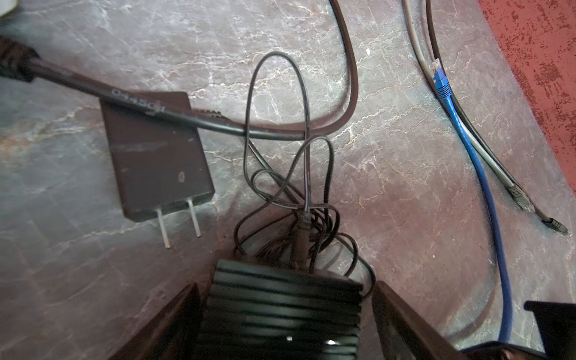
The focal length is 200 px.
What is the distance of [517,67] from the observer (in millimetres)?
465

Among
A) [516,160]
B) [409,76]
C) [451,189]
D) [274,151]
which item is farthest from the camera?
[516,160]

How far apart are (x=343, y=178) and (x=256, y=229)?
0.079 metres

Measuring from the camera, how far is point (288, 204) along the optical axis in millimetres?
132

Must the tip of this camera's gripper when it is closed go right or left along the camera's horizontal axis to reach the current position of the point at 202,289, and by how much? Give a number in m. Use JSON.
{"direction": "left", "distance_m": 0.041}

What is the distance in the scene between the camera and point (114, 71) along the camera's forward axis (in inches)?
4.36

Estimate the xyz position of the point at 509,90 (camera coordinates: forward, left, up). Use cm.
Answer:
(39.2, -43.4, 16.0)

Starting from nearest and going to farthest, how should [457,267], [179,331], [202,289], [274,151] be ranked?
[179,331] < [202,289] < [274,151] < [457,267]

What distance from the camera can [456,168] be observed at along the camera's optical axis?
0.235 meters

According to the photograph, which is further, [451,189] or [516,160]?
[516,160]

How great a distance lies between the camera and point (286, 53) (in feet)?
0.552

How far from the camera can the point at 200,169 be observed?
0.092 m

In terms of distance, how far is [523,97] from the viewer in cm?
41.7

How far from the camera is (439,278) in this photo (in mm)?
175

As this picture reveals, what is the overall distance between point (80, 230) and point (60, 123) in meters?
0.049

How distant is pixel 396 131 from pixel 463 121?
0.469 feet

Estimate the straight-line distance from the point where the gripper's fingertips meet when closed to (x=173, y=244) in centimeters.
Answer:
5.9

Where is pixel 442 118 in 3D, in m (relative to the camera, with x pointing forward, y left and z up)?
(0.253, -0.196, 0.070)

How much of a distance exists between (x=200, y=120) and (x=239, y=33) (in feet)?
0.316

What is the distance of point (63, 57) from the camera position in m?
0.103

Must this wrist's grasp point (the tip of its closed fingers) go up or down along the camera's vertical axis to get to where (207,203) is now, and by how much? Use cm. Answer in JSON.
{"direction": "up", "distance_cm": 3.8}

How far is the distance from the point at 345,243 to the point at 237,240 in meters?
0.076

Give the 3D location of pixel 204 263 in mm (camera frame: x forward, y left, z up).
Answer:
(105, 42, -41)

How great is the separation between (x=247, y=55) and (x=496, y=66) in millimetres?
517

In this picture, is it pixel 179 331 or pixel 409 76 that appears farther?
pixel 409 76

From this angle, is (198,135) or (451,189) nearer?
(198,135)

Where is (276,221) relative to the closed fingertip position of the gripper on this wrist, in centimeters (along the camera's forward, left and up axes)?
(3.3, 0.5, 2.6)
